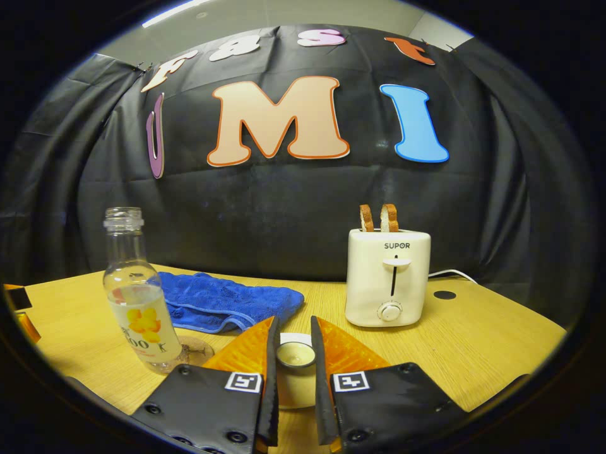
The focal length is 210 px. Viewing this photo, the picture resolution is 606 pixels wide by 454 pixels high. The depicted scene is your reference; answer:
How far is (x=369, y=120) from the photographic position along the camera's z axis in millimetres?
445

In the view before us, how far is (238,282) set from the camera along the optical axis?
1.700 ft

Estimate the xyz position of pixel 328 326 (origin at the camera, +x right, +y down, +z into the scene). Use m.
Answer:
(0.017, 0.074, 0.116)

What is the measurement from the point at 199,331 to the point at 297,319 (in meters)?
0.17

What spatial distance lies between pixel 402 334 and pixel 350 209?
34.4cm

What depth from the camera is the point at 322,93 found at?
17.39 inches

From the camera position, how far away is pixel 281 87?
0.45 metres

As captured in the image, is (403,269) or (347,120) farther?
(347,120)

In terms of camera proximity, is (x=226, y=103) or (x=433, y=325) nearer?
(x=433, y=325)

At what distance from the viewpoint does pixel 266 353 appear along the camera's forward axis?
0.08m

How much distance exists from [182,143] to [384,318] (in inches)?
27.98

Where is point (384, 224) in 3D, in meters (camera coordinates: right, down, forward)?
(0.162, -0.007, 0.379)

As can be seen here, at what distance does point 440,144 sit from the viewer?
415 millimetres

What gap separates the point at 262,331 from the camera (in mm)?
109

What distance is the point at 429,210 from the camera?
0.44 meters

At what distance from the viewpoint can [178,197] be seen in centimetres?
52.5

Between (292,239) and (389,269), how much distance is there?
30.7 centimetres

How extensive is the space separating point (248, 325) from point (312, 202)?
35.5 cm

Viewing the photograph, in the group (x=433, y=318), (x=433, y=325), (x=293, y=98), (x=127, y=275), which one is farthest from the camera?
(x=293, y=98)

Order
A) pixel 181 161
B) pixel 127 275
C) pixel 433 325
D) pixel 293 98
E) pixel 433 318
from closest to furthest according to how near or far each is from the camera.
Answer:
1. pixel 127 275
2. pixel 433 325
3. pixel 433 318
4. pixel 293 98
5. pixel 181 161

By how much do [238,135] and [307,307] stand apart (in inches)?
19.94

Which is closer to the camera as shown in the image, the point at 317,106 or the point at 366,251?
the point at 366,251

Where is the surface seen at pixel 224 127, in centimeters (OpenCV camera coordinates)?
(-21.7, -32.0, 46.7)
